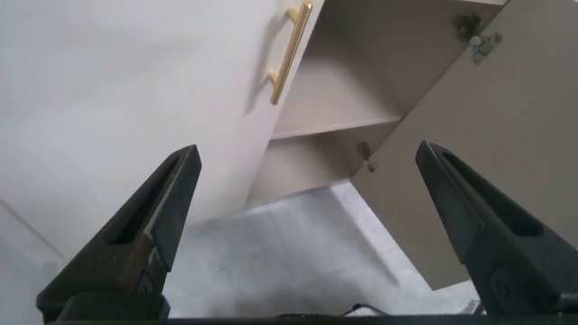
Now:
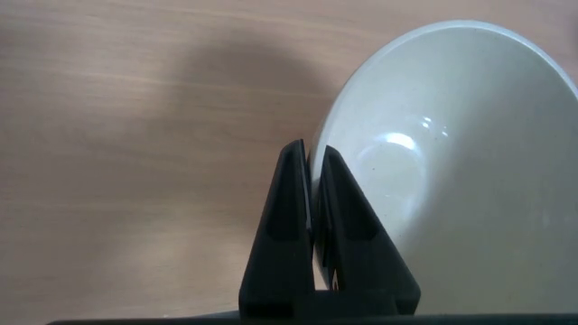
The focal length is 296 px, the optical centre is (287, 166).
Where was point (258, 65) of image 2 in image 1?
out of view
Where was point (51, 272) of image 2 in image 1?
out of view
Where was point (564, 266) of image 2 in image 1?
out of view
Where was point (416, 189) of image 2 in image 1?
out of view
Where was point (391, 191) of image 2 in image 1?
out of view
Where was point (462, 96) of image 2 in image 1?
out of view
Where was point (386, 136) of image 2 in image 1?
out of view
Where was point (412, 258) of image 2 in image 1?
out of view
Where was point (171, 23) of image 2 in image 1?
out of view
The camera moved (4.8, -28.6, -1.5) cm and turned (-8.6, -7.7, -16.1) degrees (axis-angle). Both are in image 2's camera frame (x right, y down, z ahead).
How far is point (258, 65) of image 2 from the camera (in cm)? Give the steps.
In image 1: out of view, so can't triangulate
Depth ≈ 21.2 cm
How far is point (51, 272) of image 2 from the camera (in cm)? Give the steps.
In image 1: out of view, so can't triangulate
Depth ≈ 14.4 cm
